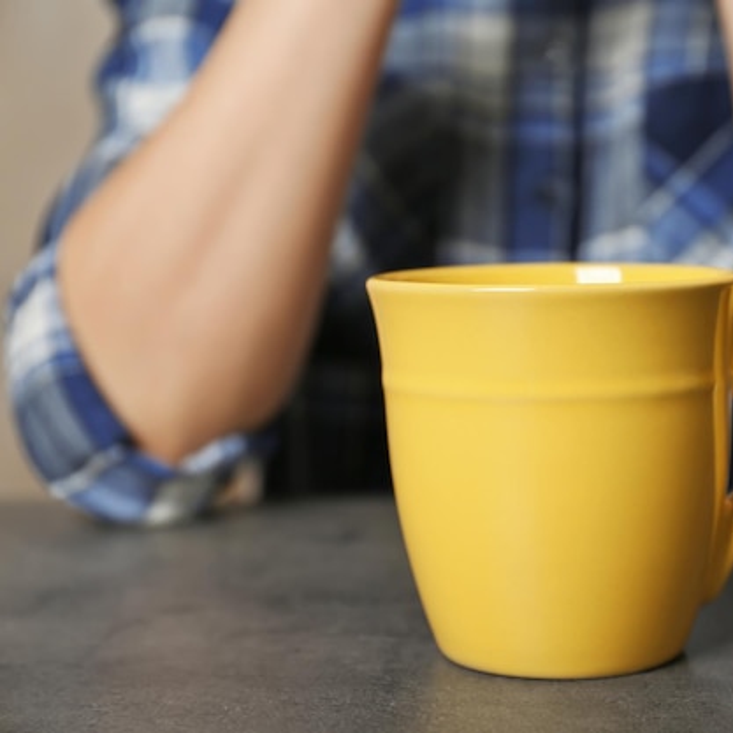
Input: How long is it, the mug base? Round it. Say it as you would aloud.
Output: two inches
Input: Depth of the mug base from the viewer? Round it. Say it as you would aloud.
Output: twenty inches
